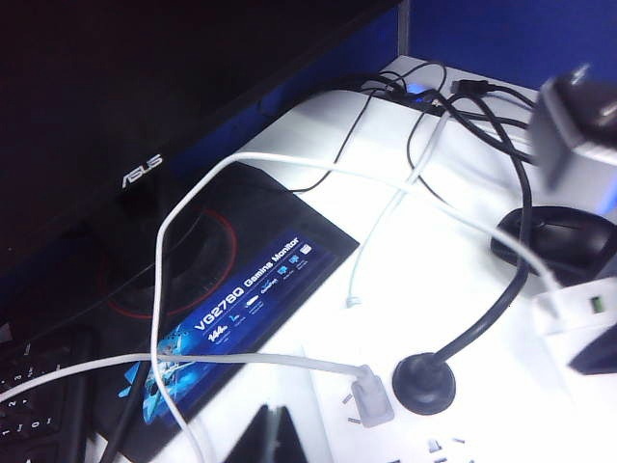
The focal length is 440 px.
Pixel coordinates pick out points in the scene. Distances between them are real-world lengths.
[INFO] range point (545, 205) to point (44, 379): 405 millimeters
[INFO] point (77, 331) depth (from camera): 338 millimeters
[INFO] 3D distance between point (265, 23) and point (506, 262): 261 millimeters
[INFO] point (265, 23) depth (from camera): 292 millimeters
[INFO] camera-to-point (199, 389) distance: 312 millimeters
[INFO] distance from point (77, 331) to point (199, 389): 109 millimeters
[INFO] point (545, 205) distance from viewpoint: 367 millimeters
